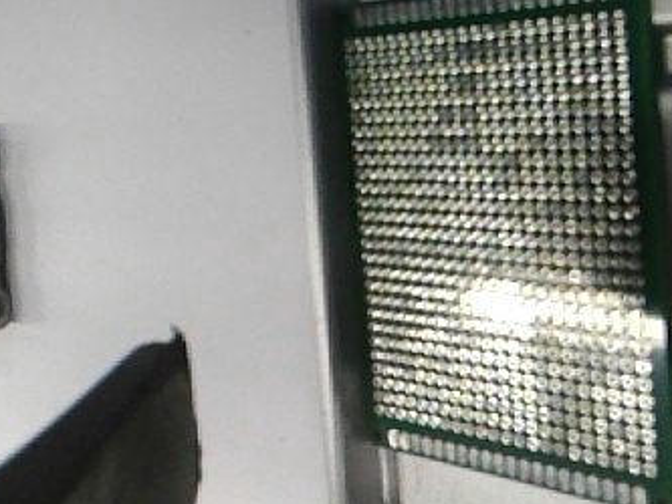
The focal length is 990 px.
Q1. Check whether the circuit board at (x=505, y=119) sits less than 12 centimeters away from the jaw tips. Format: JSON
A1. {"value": true}

